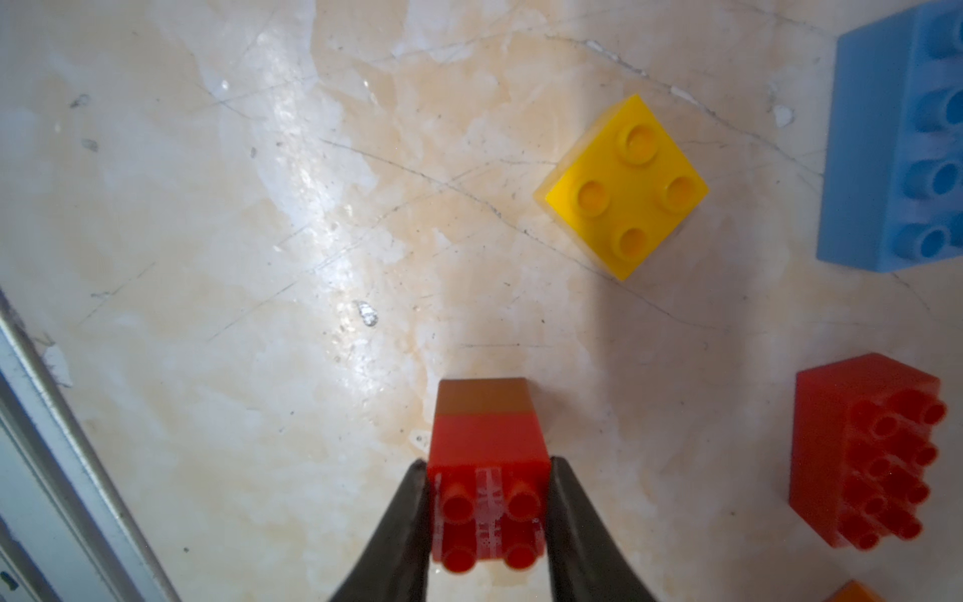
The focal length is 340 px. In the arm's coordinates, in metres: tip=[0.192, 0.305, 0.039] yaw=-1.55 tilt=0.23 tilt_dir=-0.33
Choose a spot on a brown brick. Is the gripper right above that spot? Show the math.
Brown brick: at (482, 394)
Going straight down, the gripper lands at: (486, 488)
Gap right in the image ≈ 0.000 m
Gap up in the image ≈ 0.016 m
Image right, in the arm's axes = (cos(yaw), sin(yaw)) = (cos(-1.55), sin(-1.55)) = (0.021, -1.000)
Image up, in the arm's axes = (-sin(yaw), cos(yaw)) = (1.000, 0.021)
Move = gap right × image right + gap up × image up = 0.000 × (0.021, -1.000) + 0.016 × (1.000, 0.021) = (0.016, 0.000) m
Target = tip + move = (0.192, 0.305) + (0.016, 0.000) = (0.208, 0.305) m
Length of the move = √(0.016² + 0.000²) = 0.016 m
Lined up (within 0.02 m)? 0.016 < 0.02, so yes
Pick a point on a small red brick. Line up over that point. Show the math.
Small red brick: at (488, 438)
Going straight down, the gripper lands at: (486, 488)
Gap right in the image ≈ 0.000 m
Gap up in the image ≈ 0.017 m
Image right, in the arm's axes = (cos(yaw), sin(yaw)) = (cos(-1.55), sin(-1.55)) = (0.021, -1.000)
Image up, in the arm's axes = (-sin(yaw), cos(yaw)) = (1.000, 0.021)
Move = gap right × image right + gap up × image up = 0.000 × (0.021, -1.000) + 0.017 × (1.000, 0.021) = (0.017, 0.000) m
Target = tip + move = (0.192, 0.305) + (0.017, 0.000) = (0.209, 0.305) m
Length of the move = √(0.017² + 0.000²) = 0.017 m
Lined up already (within 0.02 m)? 0.017 < 0.02, so yes
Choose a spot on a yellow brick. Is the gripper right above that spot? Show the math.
Yellow brick: at (628, 186)
Going straight down, the gripper lands at: (486, 488)
Gap right in the image ≈ 0.038 m
Gap up in the image ≈ 0.077 m
Image right, in the arm's axes = (cos(yaw), sin(yaw)) = (cos(-1.55), sin(-1.55)) = (0.021, -1.000)
Image up, in the arm's axes = (-sin(yaw), cos(yaw)) = (1.000, 0.021)
Move = gap right × image right + gap up × image up = 0.038 × (0.021, -1.000) + 0.077 × (1.000, 0.021) = (0.078, -0.036) m
Target = tip + move = (0.192, 0.305) + (0.078, -0.036) = (0.270, 0.269) m
Length of the move = √(0.078² + (-0.036)²) = 0.086 m
Lined up (within 0.02 m)? 0.086 ≥ 0.02, so no
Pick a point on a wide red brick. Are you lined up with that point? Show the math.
Wide red brick: at (864, 454)
Going straight down, the gripper lands at: (486, 488)
Gap right in the image ≈ 0.137 m
Gap up in the image ≈ -0.007 m (measured parallel to the ground, though from here the point appears above the landing spot)
Image right, in the arm's axes = (cos(yaw), sin(yaw)) = (cos(-1.55), sin(-1.55)) = (0.021, -1.000)
Image up, in the arm's axes = (-sin(yaw), cos(yaw)) = (1.000, 0.021)
Move = gap right × image right + gap up × image up = 0.137 × (0.021, -1.000) + (-0.007) × (1.000, 0.021) = (-0.004, -0.137) m
Target = tip + move = (0.192, 0.305) + (-0.004, -0.137) = (0.188, 0.168) m
Length of the move = √((-0.004)² + (-0.137)²) = 0.137 m
Lined up (within 0.02 m)? 0.137 ≥ 0.02, so no
